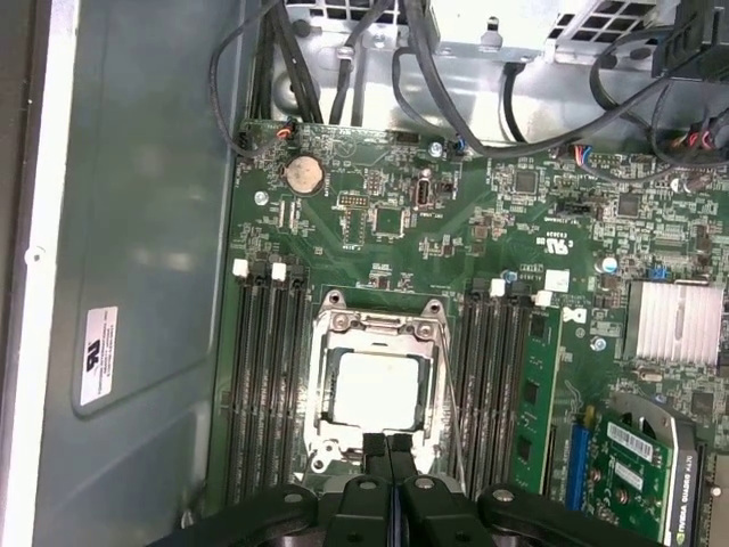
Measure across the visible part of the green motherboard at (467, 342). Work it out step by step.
Real size: about 18.5 cm
Edge pixels: (467, 154), (467, 487)
Size in pixels = 487 - 154 = 333 px
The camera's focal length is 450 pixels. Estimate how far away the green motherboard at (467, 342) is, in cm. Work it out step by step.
Depth = focal length * real size / size in pixels = 450 * 18.5 / 333 = 25.0 cm
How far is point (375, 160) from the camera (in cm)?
25.2
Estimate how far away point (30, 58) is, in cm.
10.5
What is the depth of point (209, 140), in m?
0.22
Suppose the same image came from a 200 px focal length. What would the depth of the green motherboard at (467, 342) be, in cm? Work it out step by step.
Depth = focal length * real size / size in pixels = 200 * 18.5 / 333 = 11.1 cm
